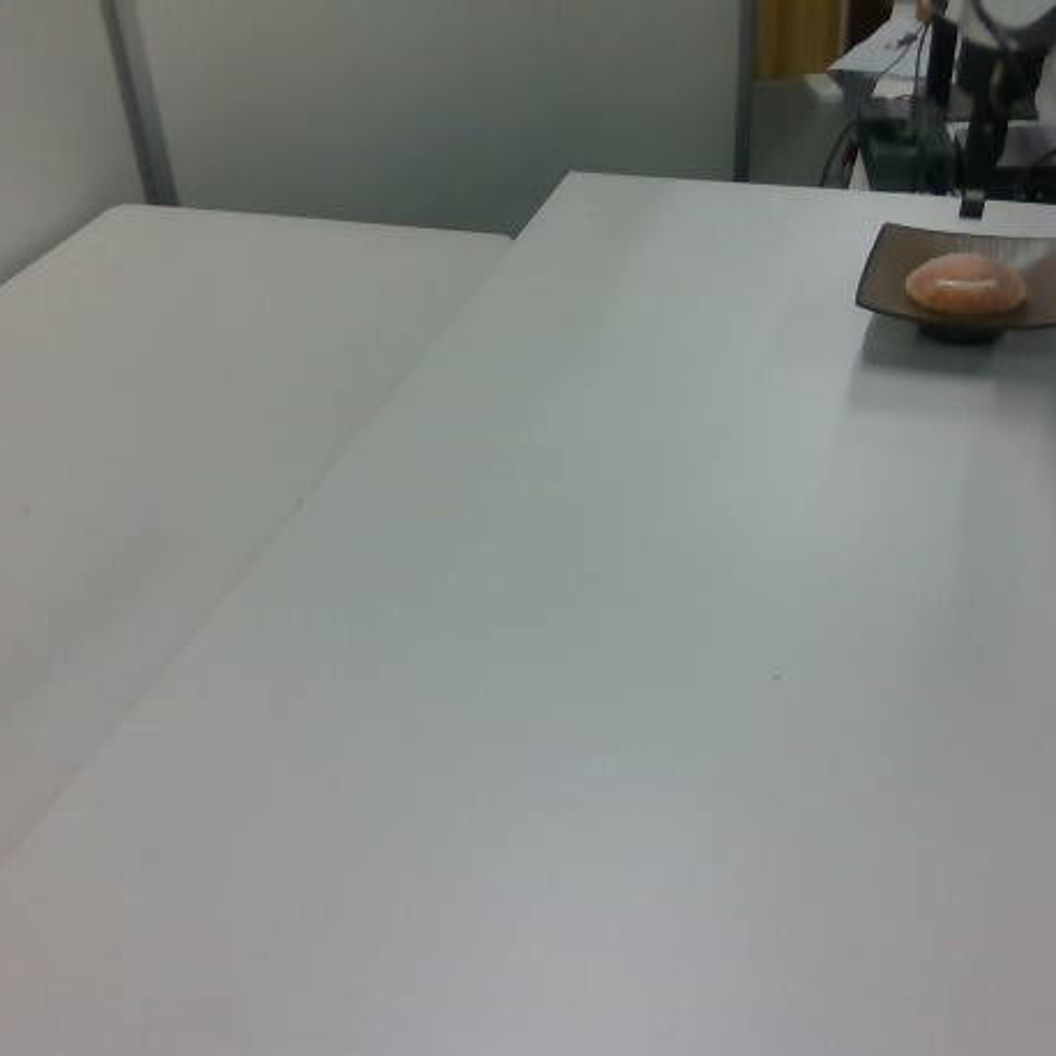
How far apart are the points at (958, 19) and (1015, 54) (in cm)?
6.2
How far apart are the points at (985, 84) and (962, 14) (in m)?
0.065
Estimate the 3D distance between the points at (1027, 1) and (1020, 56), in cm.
17.7
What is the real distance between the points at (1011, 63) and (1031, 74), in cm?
2.8
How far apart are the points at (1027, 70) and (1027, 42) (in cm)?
15.1
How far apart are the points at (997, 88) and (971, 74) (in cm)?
2.6
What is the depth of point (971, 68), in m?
1.281
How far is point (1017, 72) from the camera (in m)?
1.266
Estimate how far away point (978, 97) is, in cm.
129.1
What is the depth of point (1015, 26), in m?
1.113
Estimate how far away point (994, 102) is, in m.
1.287
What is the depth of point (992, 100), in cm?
128.6
